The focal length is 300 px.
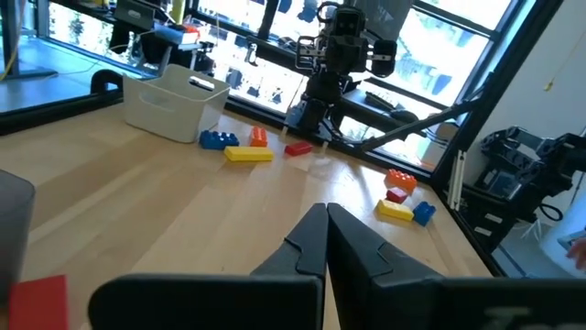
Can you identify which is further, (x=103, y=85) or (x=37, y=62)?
(x=37, y=62)

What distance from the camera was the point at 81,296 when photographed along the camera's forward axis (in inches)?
8.92

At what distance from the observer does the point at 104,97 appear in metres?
0.531

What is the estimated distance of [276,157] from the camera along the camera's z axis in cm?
59.7

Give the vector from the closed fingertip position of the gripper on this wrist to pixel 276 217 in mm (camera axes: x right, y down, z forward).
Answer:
(-36, 50, 304)

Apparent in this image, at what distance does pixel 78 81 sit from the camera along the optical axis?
289.9 centimetres

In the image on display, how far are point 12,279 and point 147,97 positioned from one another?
12.99 inches

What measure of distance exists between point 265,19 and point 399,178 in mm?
889

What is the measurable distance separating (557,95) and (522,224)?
2796mm

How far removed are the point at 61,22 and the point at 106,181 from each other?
415.8 centimetres

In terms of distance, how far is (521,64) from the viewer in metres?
0.639

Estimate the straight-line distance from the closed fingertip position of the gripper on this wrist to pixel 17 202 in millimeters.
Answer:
195

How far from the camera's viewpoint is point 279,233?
1.258 feet

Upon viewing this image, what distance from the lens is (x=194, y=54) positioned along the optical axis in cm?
227.7

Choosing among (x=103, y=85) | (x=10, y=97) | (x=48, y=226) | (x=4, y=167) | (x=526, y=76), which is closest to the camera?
(x=48, y=226)

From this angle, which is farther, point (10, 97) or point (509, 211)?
point (10, 97)

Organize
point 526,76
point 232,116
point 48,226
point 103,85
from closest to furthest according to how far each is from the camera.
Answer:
point 48,226
point 103,85
point 232,116
point 526,76

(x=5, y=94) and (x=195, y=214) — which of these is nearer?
(x=195, y=214)

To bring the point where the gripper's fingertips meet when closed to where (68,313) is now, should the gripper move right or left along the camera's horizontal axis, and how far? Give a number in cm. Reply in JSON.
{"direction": "left", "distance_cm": 17.5}

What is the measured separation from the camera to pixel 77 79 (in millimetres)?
2936

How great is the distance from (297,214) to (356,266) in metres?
0.374

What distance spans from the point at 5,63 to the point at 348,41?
3135mm

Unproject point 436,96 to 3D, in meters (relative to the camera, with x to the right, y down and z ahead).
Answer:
(1.634, -0.826, 3.426)

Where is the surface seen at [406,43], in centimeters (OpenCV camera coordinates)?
(122.7, -138.2, 327.6)

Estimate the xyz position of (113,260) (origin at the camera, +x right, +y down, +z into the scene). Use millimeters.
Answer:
(-164, 83, 263)

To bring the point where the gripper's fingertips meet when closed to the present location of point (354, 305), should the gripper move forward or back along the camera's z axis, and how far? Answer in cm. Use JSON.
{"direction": "back", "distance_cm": 4.1}

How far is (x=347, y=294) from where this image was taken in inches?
2.92
